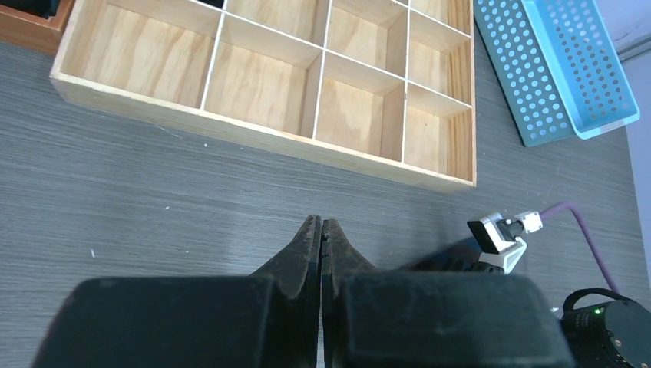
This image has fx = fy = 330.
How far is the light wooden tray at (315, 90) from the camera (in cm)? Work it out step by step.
Actual size: about 45.8 cm
Opposite edges: (63, 96), (474, 96)
Size in the image = 474 - 63 = 411 px
Distance from the camera = focal length * actual size / size in the image = 330 * 45.8 / 411 = 36.8 cm
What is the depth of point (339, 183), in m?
0.390
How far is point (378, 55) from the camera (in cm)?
44.9
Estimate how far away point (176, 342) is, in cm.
3.0
